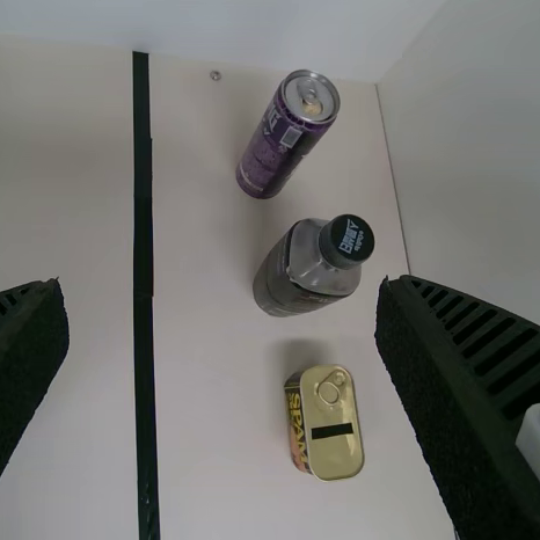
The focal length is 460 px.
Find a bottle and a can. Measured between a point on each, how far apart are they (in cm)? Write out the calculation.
Bottle: pixel (312, 270), depth ≈ 36.3 cm
Can: pixel (301, 111), depth ≈ 38.4 cm
Offset across the image ≈ 13.4 cm
Depth offset = 38.4 - 36.3 = 2.1 cm
Total distance = √(offset across the image² + depth offset²) = √(13.4² + 2.1²) = 13.6 cm
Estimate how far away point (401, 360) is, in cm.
10.0
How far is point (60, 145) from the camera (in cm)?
46.9
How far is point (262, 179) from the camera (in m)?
0.476
